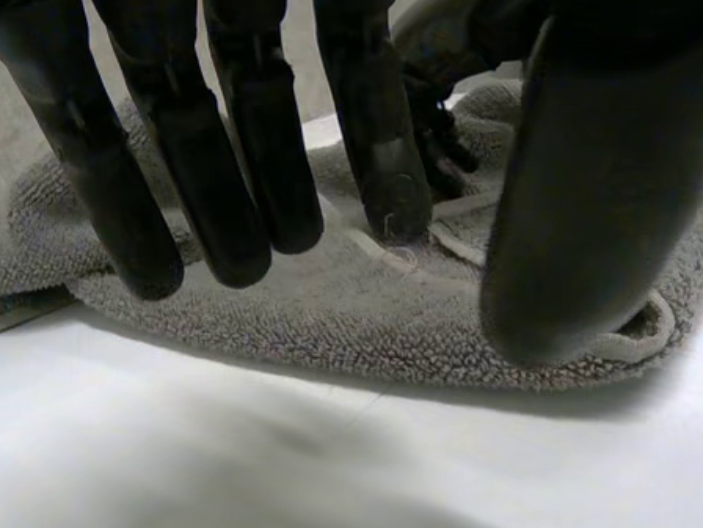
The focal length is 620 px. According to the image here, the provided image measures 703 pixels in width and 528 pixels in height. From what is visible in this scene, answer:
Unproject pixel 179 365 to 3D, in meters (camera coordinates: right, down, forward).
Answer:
(-0.069, 0.041, 0.245)

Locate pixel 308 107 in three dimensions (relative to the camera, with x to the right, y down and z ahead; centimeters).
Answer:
(-6.3, -22.4, 90.9)

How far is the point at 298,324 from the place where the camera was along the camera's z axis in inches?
8.95

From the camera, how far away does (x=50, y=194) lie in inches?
11.62

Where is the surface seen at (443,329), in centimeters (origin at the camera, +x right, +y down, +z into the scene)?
(3.0, 2.1, 20.1)

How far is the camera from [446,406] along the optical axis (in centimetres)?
18.4

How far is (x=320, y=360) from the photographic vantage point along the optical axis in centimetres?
21.8

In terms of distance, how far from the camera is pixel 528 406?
0.177m

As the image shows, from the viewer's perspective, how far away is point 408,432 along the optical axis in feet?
0.578

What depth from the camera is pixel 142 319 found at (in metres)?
0.274

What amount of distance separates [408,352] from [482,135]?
0.172 meters

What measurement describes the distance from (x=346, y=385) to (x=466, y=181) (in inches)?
6.06

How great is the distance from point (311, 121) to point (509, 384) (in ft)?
2.489

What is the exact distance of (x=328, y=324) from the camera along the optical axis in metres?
0.221

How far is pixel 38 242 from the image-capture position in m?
0.300
